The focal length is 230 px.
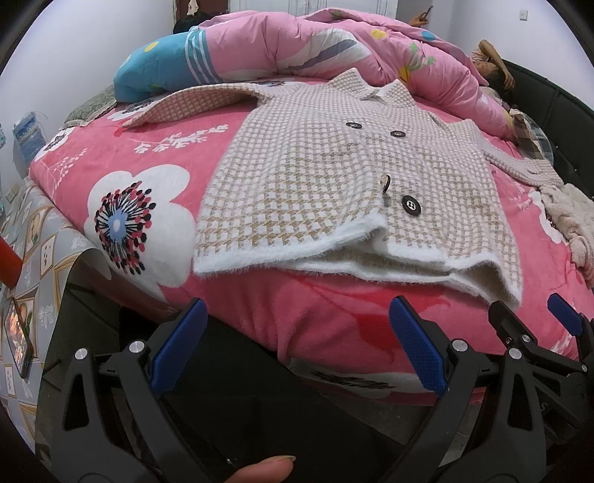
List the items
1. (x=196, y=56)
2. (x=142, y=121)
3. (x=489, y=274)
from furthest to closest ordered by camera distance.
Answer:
1. (x=196, y=56)
2. (x=142, y=121)
3. (x=489, y=274)

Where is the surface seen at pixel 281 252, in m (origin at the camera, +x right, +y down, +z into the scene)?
(-0.015, 0.014, 0.197)

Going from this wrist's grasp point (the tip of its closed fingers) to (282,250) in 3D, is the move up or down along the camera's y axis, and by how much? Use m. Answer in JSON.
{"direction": "up", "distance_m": 0.023}

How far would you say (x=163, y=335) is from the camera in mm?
73

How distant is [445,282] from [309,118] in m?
0.305

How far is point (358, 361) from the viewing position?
0.198 metres

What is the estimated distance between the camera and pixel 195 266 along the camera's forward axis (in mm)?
195

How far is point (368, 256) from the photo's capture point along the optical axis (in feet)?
0.649

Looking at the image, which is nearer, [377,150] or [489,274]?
[489,274]

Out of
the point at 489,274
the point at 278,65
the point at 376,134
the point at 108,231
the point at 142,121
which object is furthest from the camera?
the point at 278,65

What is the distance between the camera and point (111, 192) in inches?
9.97

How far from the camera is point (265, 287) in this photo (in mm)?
206

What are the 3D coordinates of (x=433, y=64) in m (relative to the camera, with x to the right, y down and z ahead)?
(0.453, -0.574, 0.497)

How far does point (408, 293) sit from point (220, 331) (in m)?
0.190

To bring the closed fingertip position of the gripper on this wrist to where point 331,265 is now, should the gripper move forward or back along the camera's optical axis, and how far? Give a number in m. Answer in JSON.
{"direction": "forward", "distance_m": 0.065}

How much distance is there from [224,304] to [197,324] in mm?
126

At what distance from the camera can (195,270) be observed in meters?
0.194

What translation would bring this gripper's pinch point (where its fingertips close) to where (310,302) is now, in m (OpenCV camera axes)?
(0.011, 0.025, 0.068)

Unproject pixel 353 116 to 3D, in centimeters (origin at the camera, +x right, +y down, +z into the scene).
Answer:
(10.6, -23.1, 39.0)

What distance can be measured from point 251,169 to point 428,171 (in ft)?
0.842

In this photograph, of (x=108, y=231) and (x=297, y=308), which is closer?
(x=297, y=308)

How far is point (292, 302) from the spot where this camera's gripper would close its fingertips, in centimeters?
7.5

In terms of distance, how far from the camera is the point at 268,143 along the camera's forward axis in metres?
0.311

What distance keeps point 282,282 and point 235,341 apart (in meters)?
0.079

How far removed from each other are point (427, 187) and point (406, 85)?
596 mm

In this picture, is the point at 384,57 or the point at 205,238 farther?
the point at 384,57

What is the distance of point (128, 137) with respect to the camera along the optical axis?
0.374 m
